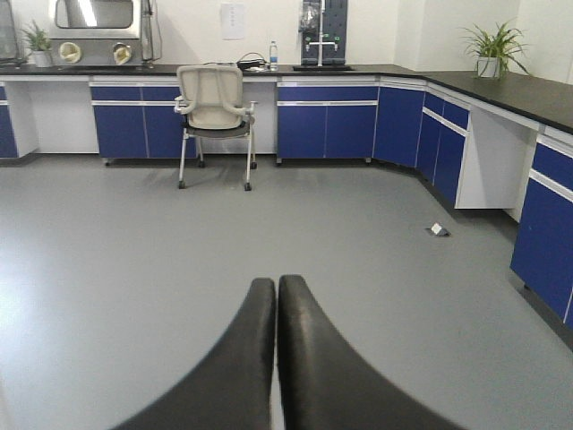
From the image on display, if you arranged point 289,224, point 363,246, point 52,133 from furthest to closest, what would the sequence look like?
point 52,133 → point 289,224 → point 363,246

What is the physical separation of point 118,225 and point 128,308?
863 mm

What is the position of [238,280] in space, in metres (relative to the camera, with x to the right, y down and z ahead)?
(-0.172, 0.390, 1.989)

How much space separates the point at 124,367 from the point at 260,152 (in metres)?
2.635

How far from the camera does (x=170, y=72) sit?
3.364 m

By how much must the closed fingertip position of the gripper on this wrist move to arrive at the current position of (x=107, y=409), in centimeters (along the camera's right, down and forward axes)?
(-50.6, 61.6, 121.0)

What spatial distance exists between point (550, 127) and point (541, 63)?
5.155 ft

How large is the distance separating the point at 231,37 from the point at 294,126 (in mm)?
1079

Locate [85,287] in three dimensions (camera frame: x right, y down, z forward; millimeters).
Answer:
(-842, 408, 1951)

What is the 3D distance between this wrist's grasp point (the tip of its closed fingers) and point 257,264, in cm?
202.4

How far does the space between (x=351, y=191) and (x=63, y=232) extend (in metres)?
1.826

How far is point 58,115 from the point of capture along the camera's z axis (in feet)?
12.312

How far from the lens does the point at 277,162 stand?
3.610 meters

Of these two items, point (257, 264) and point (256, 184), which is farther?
point (256, 184)

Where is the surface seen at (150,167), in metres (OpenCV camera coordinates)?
(-1.026, -0.216, 3.598)

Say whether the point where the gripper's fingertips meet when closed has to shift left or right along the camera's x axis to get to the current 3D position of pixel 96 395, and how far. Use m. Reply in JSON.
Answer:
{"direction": "left", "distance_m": 0.563}

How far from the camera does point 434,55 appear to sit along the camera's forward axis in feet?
10.893

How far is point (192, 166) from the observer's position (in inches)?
143.76

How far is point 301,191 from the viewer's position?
121.01 inches

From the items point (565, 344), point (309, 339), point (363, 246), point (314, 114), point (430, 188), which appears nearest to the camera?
point (309, 339)

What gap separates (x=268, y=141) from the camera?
3878 millimetres

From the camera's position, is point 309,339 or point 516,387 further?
point 516,387

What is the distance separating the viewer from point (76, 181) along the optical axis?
129.52 inches

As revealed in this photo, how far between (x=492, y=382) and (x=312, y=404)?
1628 millimetres

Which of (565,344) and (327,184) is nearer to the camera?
(565,344)

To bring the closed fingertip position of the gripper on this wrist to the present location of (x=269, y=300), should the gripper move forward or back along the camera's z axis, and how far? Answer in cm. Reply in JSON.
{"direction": "back", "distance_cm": 2.1}

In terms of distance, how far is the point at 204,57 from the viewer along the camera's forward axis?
3945 mm
